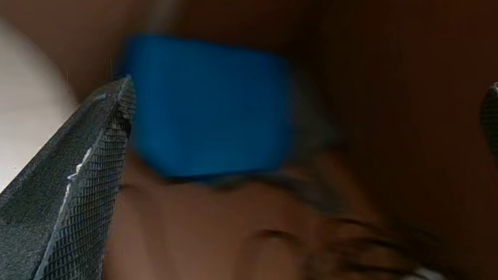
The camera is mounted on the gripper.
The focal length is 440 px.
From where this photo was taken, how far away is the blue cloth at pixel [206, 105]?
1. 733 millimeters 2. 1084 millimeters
1
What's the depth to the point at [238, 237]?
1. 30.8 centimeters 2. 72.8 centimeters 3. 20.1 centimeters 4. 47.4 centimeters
2
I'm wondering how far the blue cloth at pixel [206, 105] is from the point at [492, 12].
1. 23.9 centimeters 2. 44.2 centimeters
2
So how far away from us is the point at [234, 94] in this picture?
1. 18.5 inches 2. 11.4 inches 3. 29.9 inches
3
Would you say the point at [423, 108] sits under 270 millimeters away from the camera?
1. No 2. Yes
1
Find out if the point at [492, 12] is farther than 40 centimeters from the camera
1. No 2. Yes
2
